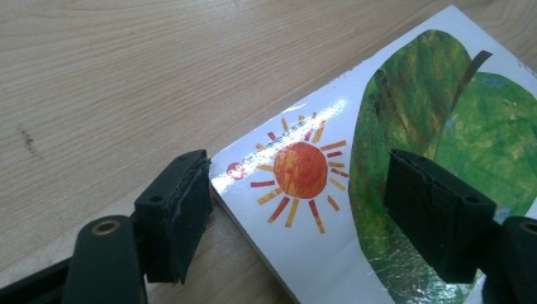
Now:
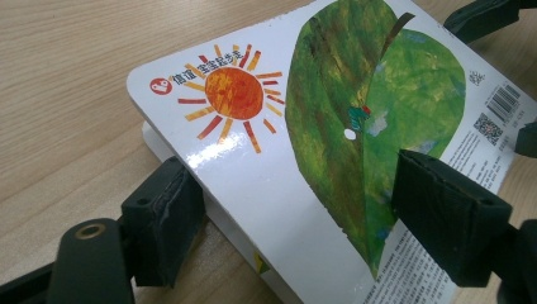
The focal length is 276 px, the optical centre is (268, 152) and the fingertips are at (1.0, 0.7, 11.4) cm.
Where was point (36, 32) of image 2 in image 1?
[116, 49]
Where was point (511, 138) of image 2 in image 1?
out of view
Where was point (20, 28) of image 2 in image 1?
[104, 45]
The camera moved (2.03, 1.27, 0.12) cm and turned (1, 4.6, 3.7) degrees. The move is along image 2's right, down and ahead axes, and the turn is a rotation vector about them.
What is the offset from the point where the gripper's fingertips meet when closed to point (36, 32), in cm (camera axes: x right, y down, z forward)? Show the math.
Match in image 1: (116, 49)
Lens distortion: small
Corrected for the turn = (116, 49) rotated by (-1, -4.6, -3.7) degrees = (80, 61)
Parallax in x = 80 - 36 = 44 px
Pixels from centre = 80 - 268 = -188 px
Depth = (focal length × move right - pixels from centre × move ahead) / parallax = (276 × 2.03 - (-188) × 0.12) / 44 = (560.28 - (-22.56)) / 44 = 582.84 / 44 = 13.2 cm
Right of the camera ≈ -11.3 cm
Down from the camera ≈ -5.8 cm
Offset = (right, down, depth) - fingertips = (-11.3, -5.8, 13.2) - (1.0, 0.7, 11.4) = (-12.3, -6.5, 1.8) cm
If I closed now, would that point be between the fingertips? no
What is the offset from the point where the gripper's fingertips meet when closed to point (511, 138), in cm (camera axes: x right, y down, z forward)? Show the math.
Match in image 1: out of view, so can't triangulate
Depth ≈ 15.0 cm
Right of the camera = (x - centre x) × depth / focal length = (511 - 268) × 15.0 / 276 = 13.2 cm
Down from the camera = (y - centre y) × depth / focal length = (138 - 152) × 15.0 / 276 = -0.8 cm
Offset = (right, down, depth) - fingertips = (13.2, -0.8, 15.0) - (1.0, 0.7, 11.4) = (12.2, -1.5, 3.6) cm
If I closed now, would that point be between the fingertips? no
